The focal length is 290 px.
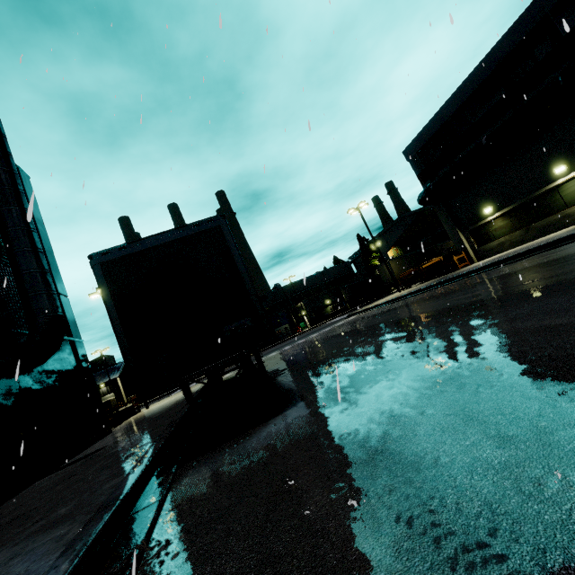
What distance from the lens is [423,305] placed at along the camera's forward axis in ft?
38.7

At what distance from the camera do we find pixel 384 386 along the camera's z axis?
4188 millimetres

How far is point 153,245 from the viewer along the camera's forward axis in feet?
18.2

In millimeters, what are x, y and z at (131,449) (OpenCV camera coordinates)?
(-3651, 3799, 6734)

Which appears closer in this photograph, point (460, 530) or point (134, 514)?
point (460, 530)

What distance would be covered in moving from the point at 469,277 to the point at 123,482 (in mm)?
16798

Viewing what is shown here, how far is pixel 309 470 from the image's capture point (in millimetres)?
2781

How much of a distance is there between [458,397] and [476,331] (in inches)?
98.3

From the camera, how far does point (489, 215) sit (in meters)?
20.0

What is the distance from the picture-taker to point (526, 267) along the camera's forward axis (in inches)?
384

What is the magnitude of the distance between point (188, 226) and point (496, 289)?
8.28 m

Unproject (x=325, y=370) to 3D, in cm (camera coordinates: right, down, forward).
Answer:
(98, 213, 736)

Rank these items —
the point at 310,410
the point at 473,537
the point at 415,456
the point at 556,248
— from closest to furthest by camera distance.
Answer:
the point at 473,537 < the point at 415,456 < the point at 310,410 < the point at 556,248

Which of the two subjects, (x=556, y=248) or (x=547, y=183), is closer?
(x=556, y=248)

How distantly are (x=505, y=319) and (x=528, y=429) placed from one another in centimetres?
352

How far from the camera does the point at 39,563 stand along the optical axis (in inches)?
106

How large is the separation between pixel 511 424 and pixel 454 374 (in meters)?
1.44

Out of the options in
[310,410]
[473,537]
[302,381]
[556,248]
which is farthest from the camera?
[556,248]

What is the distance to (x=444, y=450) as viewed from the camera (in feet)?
7.18

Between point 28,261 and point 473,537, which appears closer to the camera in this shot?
point 473,537

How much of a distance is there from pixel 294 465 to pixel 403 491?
53.9 inches

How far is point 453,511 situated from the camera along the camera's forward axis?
1.63 m

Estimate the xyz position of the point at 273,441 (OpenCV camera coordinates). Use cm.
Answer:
(-19, 213, 398)
